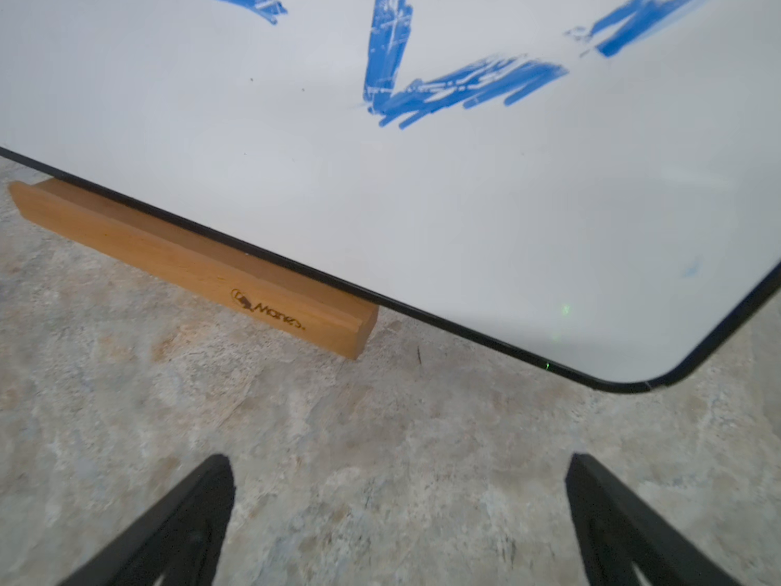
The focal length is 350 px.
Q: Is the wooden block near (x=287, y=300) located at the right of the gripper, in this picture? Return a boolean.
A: false
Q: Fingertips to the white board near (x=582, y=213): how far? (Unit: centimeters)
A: about 8.9 centimeters
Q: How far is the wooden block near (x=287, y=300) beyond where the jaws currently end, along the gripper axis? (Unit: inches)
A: about 2.6 inches
